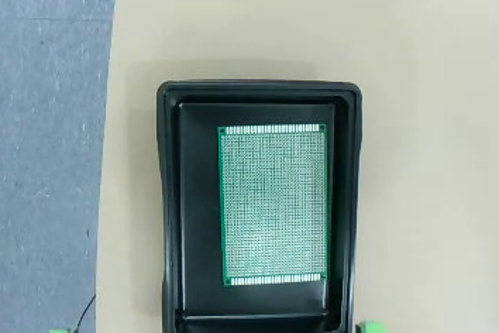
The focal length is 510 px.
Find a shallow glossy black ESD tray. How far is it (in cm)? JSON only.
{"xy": [167, 215], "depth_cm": 33.8}
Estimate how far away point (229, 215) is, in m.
0.372
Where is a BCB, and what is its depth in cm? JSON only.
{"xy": [275, 203], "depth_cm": 37.1}
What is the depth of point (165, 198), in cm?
33.7
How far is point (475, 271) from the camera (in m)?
0.391
